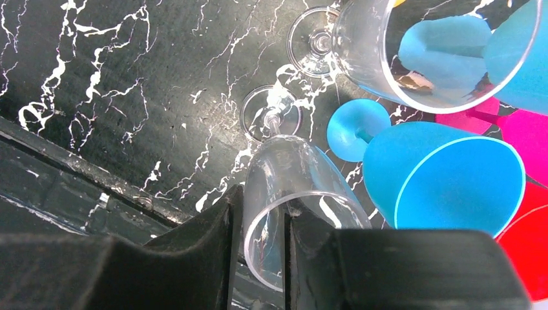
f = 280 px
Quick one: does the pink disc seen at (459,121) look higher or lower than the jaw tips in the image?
Higher
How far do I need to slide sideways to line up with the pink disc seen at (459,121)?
226 mm right
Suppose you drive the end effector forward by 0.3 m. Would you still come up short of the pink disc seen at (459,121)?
No
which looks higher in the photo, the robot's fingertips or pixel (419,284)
The robot's fingertips
